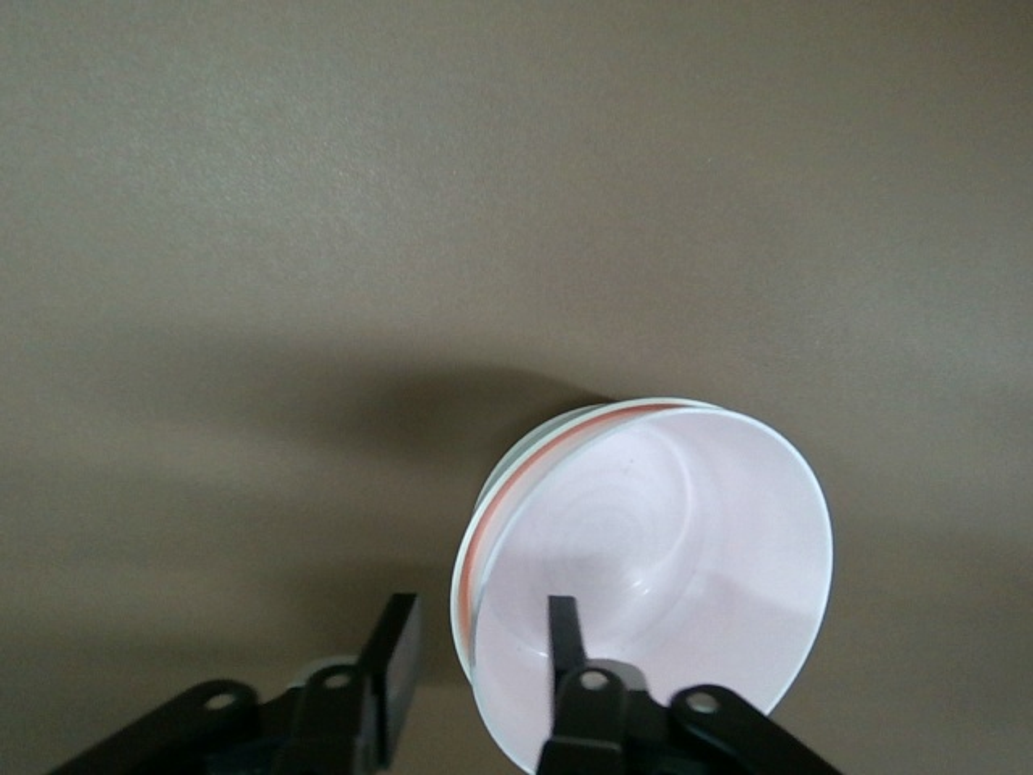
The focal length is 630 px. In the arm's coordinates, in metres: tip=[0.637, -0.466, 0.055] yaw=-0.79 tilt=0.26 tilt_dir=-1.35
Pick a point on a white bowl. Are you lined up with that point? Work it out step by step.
White bowl: pixel (486, 523)
Where the gripper would land: (480, 624)
Error right in the image ~ 0.004 m
Error up in the image ~ 0.025 m
Image right, in the arm's axes = (cos(yaw), sin(yaw)) = (cos(-0.79), sin(-0.79)) = (0.704, -0.710)
Image up, in the arm's axes = (-sin(yaw), cos(yaw)) = (0.710, 0.704)
Move = error right * image right + error up * image up = 0.004 * (0.704, -0.710) + 0.025 * (0.710, 0.704) = (0.021, 0.015) m
New position = tip + move = (0.637, -0.466) + (0.021, 0.015) = (0.658, -0.451) m
Length of the move = sqrt(0.021**2 + 0.015**2) = 0.026 m
Lined up (within 0.02 m)? 0.026 >= 0.02, so no
